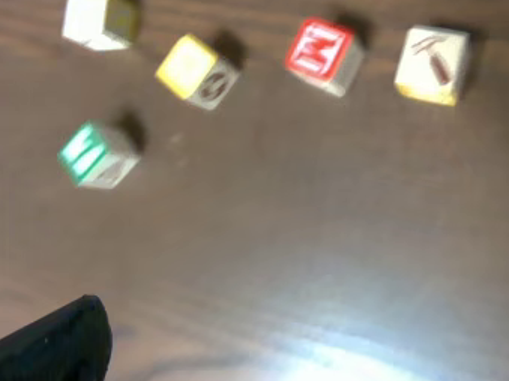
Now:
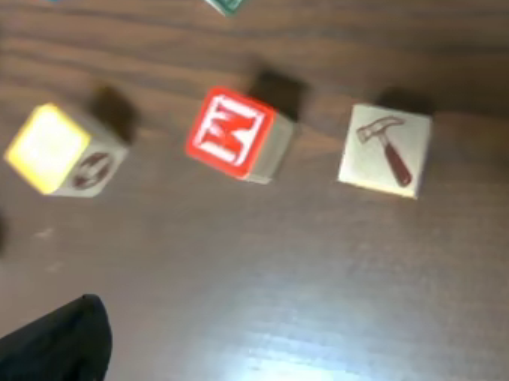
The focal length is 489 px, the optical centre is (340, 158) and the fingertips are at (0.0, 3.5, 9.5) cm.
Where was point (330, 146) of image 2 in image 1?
[389, 68]
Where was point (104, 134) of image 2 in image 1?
[223, 61]
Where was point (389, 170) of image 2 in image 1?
[433, 74]
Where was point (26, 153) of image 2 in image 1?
[171, 70]
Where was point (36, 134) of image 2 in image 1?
[179, 55]
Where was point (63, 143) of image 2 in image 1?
[198, 60]
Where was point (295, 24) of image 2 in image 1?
out of view
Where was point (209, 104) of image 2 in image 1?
[302, 32]
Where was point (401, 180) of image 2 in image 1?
[442, 81]
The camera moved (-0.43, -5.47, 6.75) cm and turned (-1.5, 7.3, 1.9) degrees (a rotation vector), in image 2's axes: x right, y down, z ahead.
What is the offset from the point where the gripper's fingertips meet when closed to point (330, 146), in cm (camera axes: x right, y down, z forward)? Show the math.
In image 1: (389, 68)
Lens distortion: small
Corrected for the turn = (389, 68) rotated by (1.5, -7.3, -1.9) degrees = (323, 55)
Disparity in y = 55 - 146 = -91 px
Pixels from centre = 55 - 158 = -103 px
Depth = (focal length * move down - pixels from centre * move ahead) / disparity = (489 * (-5.47) - (-103) * 6.75) / (-91) = (-2674.83 - (-695.25)) / (-91) = -1979.58 / (-91) = 21.8 cm
Right of the camera = (x - centre x) * depth / focal length = (330 - 340) * 21.8 / 489 = -0.4 cm
Down from the camera = (y - centre y) * depth / focal length = (146 - 158) * 21.8 / 489 = -0.5 cm
Offset = (right, down, depth) - fingertips = (-0.4, -0.5, 21.8) - (0.0, 3.5, 9.5) = (-0.4, -4.0, 12.3) cm
Between the fingers? no
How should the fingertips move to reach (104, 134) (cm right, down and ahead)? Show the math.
In image 1: (223, 61)
Lens distortion: small
Corrected for the turn = (223, 61) rotated by (1.5, -7.3, -1.9) degrees = (150, 49)
Disparity in y = 49 - 134 = -85 px
Pixels from centre = 49 - 158 = -109 px
Depth = (focal length * move down - pixels from centre * move ahead) / disparity = (489 * (-5.47) - (-109) * 6.75) / (-85) = (-2674.83 - (-735.75)) / (-85) = -1939.08 / (-85) = 22.8 cm
Right of the camera = (x - centre x) * depth / focal length = (104 - 340) * 22.8 / 489 = -11.0 cm
Down from the camera = (y - centre y) * depth / focal length = (134 - 158) * 22.8 / 489 = -1.1 cm
Offset = (right, down, depth) - fingertips = (-11.0, -1.1, 22.8) - (0.0, 3.5, 9.5) = (-11.0, -4.6, 13.3) cm
Between the fingers? no
